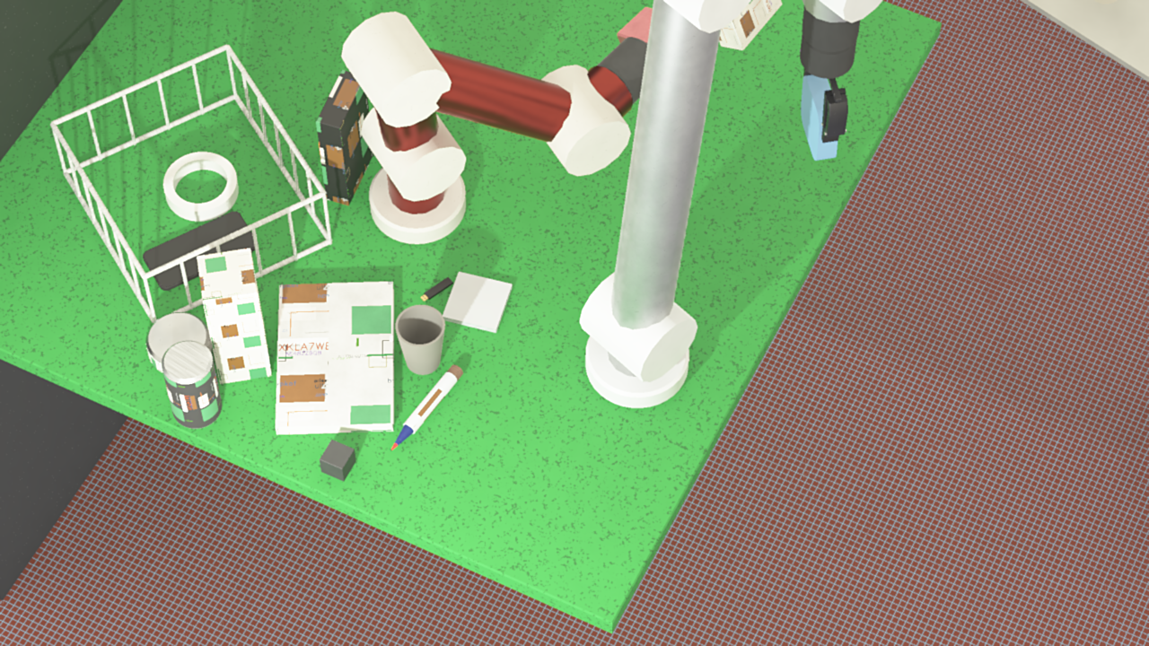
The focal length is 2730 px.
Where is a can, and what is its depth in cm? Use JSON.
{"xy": [191, 384], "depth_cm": 351.3}
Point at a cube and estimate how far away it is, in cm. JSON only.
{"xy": [337, 460], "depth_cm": 354.5}
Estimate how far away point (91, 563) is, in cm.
448.5
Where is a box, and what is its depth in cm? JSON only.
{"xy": [233, 315], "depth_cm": 351.7}
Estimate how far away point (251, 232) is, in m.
3.772
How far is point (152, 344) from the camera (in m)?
3.640
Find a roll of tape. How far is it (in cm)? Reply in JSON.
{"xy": [194, 165], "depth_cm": 382.8}
